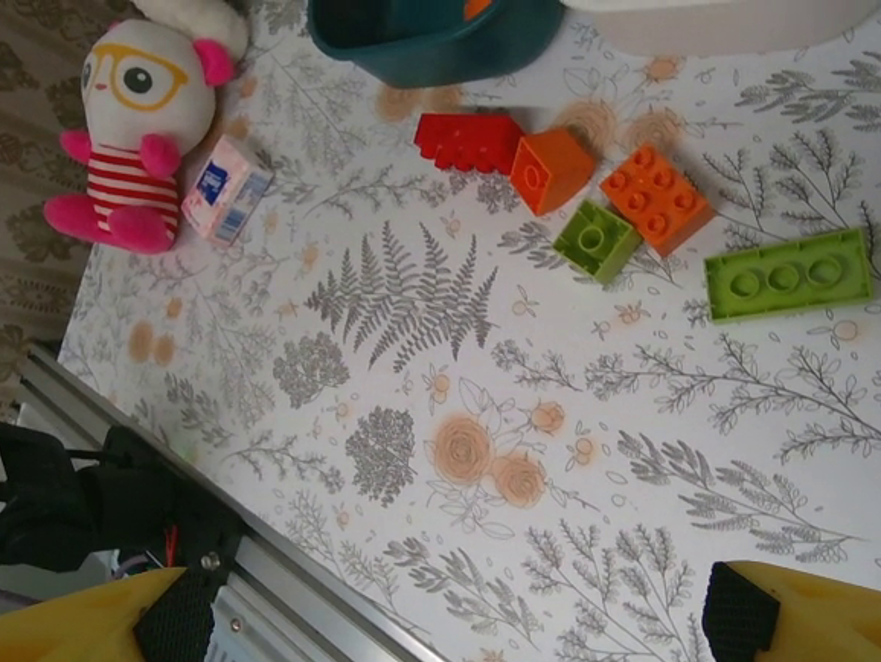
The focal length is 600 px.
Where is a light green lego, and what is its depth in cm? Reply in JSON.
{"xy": [814, 273], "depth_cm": 26.0}
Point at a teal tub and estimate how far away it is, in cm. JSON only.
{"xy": [410, 44], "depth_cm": 33.0}
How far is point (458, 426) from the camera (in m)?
0.36
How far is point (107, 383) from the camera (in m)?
0.57
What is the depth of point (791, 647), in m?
0.07
